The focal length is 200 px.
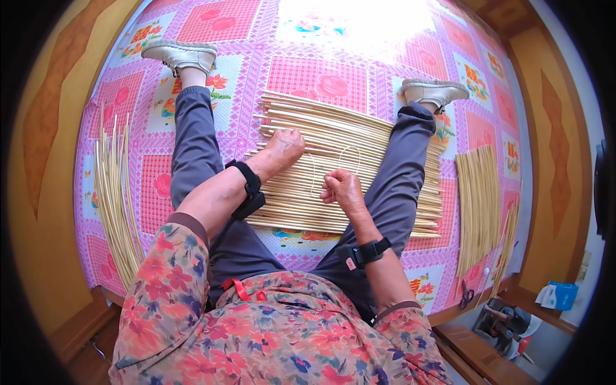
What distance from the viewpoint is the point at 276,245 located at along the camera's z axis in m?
0.506

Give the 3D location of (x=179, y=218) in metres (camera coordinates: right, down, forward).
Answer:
(-0.158, 0.034, 0.204)

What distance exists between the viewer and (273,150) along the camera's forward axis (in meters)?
0.393

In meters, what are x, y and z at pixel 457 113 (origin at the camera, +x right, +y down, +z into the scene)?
(0.585, -0.303, 0.570)

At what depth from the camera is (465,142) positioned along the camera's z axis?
58.4 cm

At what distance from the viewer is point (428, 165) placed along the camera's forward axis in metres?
0.549

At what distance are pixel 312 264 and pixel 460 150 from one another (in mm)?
675

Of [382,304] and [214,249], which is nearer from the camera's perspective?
[382,304]

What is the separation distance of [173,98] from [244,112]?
0.831 feet

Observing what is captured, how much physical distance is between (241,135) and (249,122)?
0.138 ft

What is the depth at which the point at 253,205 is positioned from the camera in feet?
1.187

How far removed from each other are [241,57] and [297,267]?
0.633m

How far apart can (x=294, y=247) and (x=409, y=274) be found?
1.319ft

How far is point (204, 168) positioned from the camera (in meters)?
0.382

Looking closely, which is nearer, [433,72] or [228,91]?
[228,91]

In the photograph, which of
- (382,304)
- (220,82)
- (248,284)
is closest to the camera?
(382,304)

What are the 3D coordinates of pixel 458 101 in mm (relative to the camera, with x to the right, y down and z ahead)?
(612, -361, 568)

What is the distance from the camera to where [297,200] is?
502mm

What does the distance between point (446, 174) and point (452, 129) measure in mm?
184

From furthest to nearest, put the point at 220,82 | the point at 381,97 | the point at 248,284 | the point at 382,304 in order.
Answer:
the point at 381,97 > the point at 220,82 > the point at 248,284 > the point at 382,304

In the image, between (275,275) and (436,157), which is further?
(436,157)

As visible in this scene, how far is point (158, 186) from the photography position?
472 millimetres

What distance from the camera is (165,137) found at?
462mm
